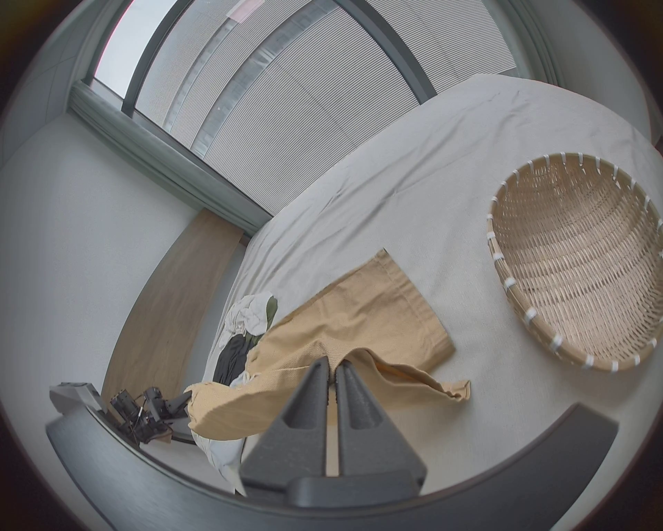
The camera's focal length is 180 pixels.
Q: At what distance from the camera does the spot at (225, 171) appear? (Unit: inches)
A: 44.0 in
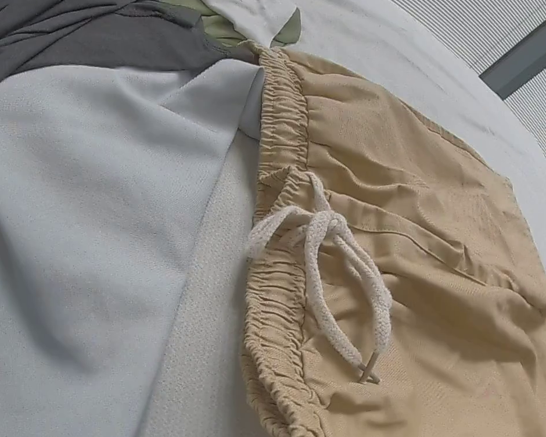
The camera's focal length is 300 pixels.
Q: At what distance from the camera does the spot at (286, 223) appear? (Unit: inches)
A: 5.7 in
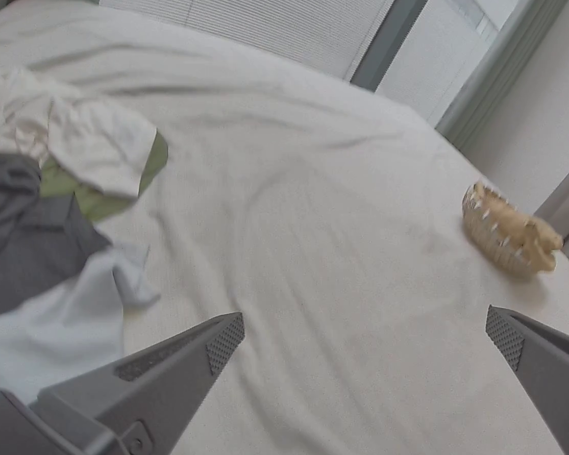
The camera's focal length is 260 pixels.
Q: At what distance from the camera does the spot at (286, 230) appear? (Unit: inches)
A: 13.7 in
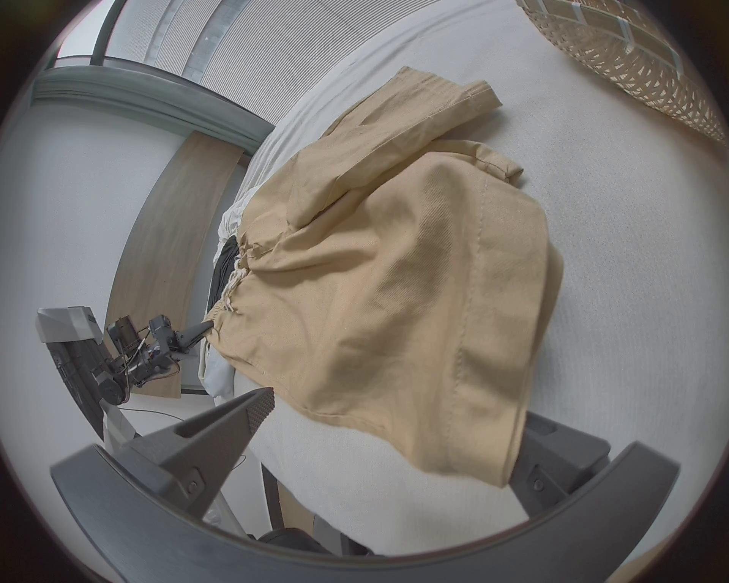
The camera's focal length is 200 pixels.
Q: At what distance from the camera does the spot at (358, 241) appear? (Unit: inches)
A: 6.5 in
